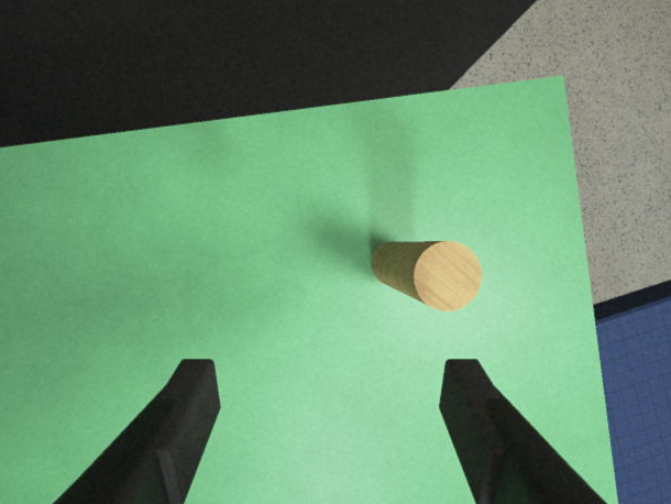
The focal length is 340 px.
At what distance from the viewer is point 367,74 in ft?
1.981

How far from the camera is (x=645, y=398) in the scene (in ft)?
0.796

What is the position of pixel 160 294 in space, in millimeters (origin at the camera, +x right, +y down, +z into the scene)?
(-106, 26, 205)

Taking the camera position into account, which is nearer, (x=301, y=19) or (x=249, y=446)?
(x=249, y=446)

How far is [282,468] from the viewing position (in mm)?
216

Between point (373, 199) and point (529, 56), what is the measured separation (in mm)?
1348

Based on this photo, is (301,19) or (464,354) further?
(301,19)

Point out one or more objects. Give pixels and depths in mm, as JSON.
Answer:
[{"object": "cylinder", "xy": [429, 272], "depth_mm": 138}]

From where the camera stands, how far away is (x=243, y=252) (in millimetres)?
210

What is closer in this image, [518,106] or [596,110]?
[518,106]

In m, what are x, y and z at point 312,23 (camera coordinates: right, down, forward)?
(-0.028, -0.278, 0.415)

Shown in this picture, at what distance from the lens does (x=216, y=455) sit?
0.212 meters

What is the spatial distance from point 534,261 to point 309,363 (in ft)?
0.534

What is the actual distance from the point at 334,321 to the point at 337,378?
3.6cm

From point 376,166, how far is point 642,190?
1.523 m

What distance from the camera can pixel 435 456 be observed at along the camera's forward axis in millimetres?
227

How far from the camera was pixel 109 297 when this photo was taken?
0.663ft

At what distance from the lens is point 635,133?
1.256 metres
